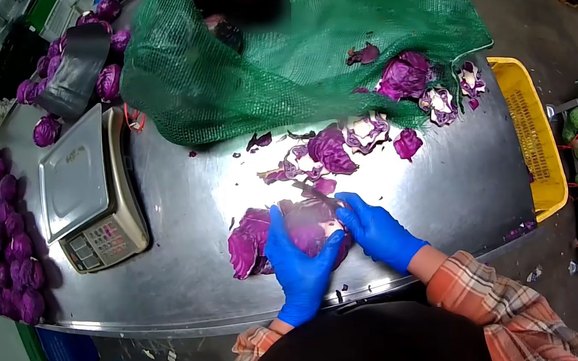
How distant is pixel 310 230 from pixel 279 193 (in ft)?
0.480

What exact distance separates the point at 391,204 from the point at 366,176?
70mm

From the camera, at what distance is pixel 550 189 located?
59.5 centimetres

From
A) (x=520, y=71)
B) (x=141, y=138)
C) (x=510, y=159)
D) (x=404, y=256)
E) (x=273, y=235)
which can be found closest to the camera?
(x=404, y=256)

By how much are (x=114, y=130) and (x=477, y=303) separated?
2.354ft

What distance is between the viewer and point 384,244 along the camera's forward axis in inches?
12.97

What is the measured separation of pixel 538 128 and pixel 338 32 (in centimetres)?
81.6

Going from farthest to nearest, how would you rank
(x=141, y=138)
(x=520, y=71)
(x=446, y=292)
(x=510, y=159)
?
(x=520, y=71)
(x=141, y=138)
(x=510, y=159)
(x=446, y=292)

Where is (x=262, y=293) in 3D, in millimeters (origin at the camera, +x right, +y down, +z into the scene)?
(-57, 212, 464)

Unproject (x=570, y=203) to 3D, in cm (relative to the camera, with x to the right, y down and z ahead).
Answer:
(163.0, 10.4, 84.9)

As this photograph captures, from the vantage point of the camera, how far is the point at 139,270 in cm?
51.4

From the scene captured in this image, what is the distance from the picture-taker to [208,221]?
0.502 metres

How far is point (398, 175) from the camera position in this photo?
1.492 ft

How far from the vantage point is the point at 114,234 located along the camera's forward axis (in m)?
0.466

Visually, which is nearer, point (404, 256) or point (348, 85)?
point (404, 256)

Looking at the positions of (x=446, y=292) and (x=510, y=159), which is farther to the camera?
(x=510, y=159)

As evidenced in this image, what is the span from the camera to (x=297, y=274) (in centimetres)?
34.0

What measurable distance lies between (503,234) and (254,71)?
0.595 metres

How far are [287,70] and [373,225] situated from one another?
1.032 feet

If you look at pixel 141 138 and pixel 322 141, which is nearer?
pixel 322 141

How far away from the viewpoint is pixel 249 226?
47.0 cm

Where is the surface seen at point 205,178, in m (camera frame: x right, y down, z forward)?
(-0.171, -0.005, 0.513)

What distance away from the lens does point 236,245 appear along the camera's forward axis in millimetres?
477
